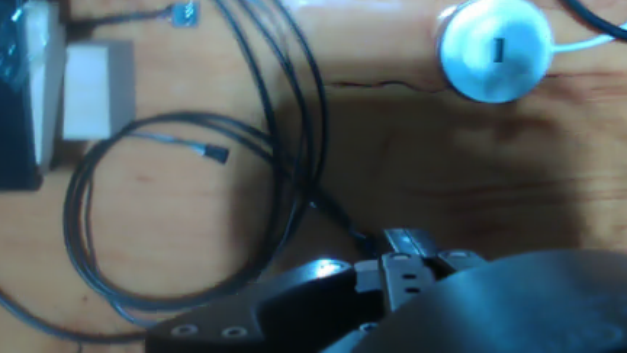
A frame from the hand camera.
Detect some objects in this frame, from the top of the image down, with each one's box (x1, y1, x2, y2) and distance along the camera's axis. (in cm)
1. white block: [26, 1, 65, 173]; 31.2 cm
2. black cable: [67, 6, 173, 33]; 38.7 cm
3. white block: [64, 41, 135, 141]; 34.3 cm

